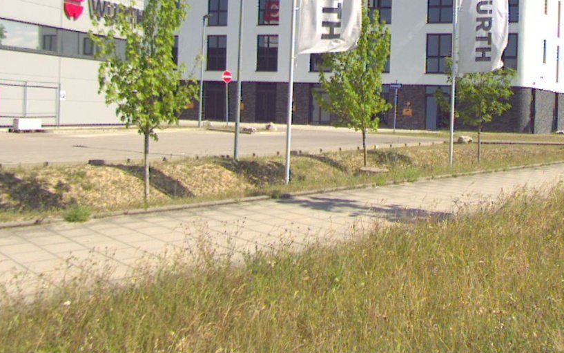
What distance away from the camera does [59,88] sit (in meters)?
31.2

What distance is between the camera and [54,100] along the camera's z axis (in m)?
31.0

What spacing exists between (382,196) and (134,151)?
13.0 meters

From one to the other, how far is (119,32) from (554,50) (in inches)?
1597

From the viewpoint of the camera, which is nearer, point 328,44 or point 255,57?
point 328,44

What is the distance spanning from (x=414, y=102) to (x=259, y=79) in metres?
11.3

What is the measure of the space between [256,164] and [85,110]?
1595cm

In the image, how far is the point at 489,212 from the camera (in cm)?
763

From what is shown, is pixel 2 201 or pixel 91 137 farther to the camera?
pixel 91 137

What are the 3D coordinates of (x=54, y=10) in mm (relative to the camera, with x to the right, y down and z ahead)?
(-10112, -7158, 30578)

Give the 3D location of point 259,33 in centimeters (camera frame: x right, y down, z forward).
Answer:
(-155, -978, 4835)

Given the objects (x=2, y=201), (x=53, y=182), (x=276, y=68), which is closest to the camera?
(x=2, y=201)

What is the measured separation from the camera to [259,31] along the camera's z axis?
158 ft

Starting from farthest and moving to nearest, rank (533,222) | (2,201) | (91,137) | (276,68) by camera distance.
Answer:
(276,68)
(91,137)
(2,201)
(533,222)

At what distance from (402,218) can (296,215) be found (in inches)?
50.4

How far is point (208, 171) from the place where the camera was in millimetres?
18409

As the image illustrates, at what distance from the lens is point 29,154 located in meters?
19.4

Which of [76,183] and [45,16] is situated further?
[45,16]

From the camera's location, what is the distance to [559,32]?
157 feet

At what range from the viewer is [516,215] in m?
7.91

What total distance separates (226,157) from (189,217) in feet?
40.3

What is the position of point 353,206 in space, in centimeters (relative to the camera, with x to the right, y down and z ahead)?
(94, 37, 906)

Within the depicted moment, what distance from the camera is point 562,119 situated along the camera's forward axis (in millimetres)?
49779
